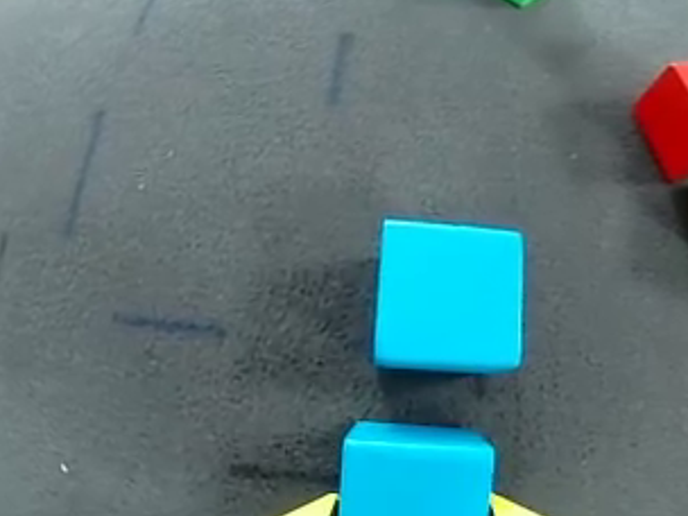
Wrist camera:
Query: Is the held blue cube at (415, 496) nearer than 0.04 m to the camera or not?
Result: No
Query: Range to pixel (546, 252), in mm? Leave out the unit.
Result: 126
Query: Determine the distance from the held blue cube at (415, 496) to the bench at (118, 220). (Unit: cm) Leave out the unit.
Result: 11.7
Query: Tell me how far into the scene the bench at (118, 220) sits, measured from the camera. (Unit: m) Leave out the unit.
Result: 0.139
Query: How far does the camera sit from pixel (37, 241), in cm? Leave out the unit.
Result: 14.0
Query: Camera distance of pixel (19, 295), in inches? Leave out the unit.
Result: 5.3
